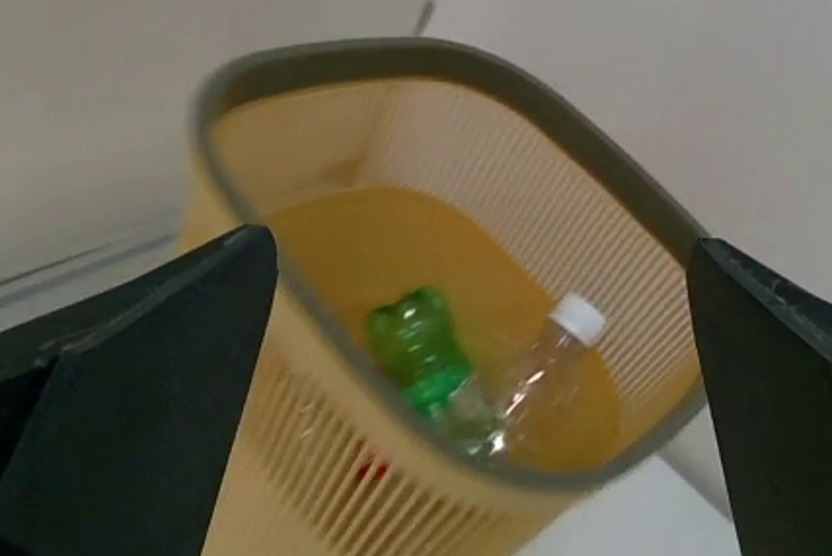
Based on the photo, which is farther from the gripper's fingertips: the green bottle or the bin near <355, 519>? the green bottle
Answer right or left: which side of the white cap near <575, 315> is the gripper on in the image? left
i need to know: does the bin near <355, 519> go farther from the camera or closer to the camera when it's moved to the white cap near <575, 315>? farther
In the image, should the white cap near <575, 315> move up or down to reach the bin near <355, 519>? down
